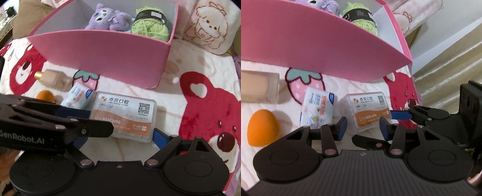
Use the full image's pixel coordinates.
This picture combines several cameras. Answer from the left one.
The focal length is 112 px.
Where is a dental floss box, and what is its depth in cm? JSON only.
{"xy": [125, 117], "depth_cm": 13.2}
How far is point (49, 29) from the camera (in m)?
0.195
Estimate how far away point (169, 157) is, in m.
0.063
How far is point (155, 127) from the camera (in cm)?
16.1
